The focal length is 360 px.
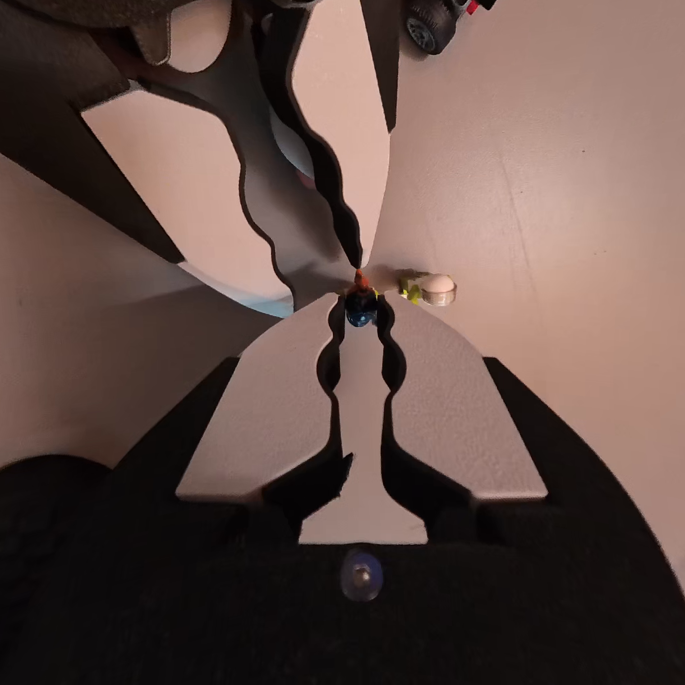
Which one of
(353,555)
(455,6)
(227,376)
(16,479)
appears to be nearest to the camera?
(353,555)

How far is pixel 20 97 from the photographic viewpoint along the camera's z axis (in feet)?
0.224

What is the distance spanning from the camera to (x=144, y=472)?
71mm

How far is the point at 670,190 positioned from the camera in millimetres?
170

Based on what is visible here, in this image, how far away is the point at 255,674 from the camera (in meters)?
0.044

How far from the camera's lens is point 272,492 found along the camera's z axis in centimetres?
6.7

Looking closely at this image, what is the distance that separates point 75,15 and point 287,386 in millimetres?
79

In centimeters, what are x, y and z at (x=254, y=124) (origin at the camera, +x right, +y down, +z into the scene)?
(-3.8, -9.5, 15.5)

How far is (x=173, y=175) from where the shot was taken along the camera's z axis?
0.292 feet

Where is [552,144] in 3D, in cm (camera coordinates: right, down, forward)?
(10.0, -9.4, 16.1)

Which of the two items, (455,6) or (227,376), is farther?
(455,6)

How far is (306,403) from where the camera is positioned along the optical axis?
8.3 centimetres

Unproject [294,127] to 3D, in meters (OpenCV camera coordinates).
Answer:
(-0.014, -0.064, 0.105)

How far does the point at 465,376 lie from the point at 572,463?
2.8cm

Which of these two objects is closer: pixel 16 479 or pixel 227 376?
pixel 227 376

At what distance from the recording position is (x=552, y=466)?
67 millimetres

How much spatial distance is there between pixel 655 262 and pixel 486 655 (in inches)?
8.68

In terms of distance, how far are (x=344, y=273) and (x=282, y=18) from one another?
0.105 m

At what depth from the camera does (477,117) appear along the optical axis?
0.156 metres

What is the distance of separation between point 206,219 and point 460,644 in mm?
103

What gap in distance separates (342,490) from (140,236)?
184 millimetres

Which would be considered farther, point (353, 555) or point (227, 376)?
point (227, 376)

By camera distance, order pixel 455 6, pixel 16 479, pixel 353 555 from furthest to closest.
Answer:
pixel 16 479 > pixel 455 6 > pixel 353 555
